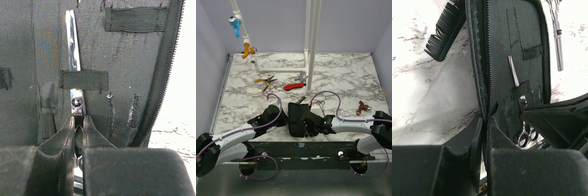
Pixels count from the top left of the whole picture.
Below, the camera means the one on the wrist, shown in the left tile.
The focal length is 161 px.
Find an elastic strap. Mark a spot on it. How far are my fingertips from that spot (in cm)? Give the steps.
Where the fingertips would meet: at (81, 120), depth ≈ 14.9 cm
Elastic strap: at (83, 80), depth ≈ 13.6 cm
Forward = object depth − fingertip depth = 13.6 − 14.9 = -1.3 cm
Right of the fingertips ≈ 0.3 cm
Down from the fingertips ≈ -3.5 cm
Straight-line distance = √(forward² + right² + down²) = √((-1.3)² + 0.3² + (-3.5)²) = 3.7 cm
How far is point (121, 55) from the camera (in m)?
0.125
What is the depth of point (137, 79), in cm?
13.0
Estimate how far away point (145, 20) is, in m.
0.113
